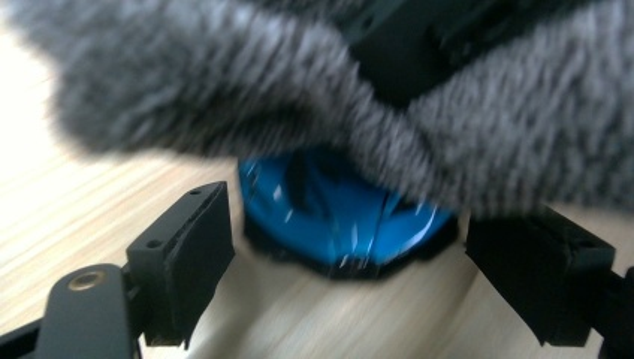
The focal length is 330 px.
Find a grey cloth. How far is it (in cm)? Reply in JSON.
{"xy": [483, 130], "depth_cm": 5.1}
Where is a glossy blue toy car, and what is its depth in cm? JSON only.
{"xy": [329, 220], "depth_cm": 8.2}
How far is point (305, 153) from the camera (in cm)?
8.2
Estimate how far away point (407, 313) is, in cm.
9.4
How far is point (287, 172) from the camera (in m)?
0.081
